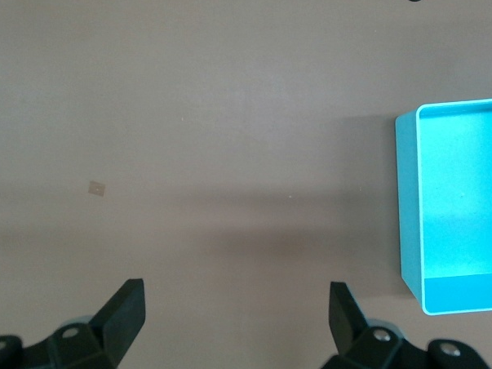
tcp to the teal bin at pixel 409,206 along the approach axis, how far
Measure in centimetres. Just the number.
33.9

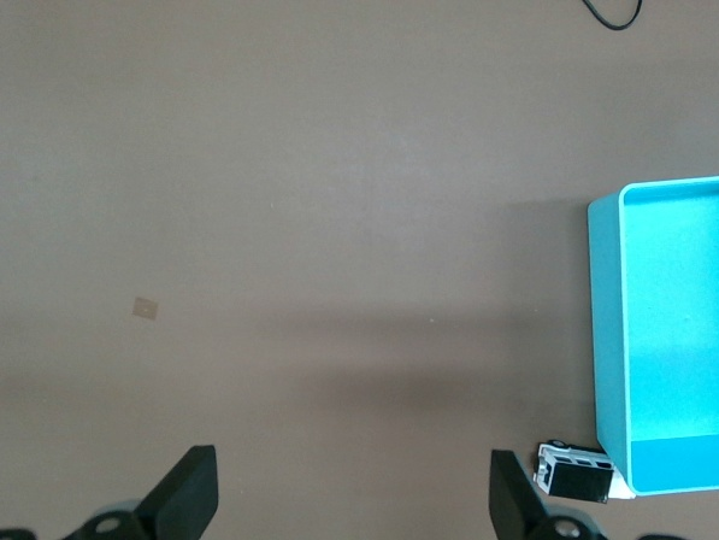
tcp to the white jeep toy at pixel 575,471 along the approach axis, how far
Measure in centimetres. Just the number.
34.1

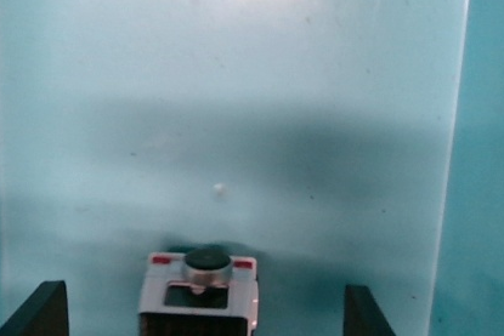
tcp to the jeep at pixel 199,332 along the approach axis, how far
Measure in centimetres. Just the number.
1.7

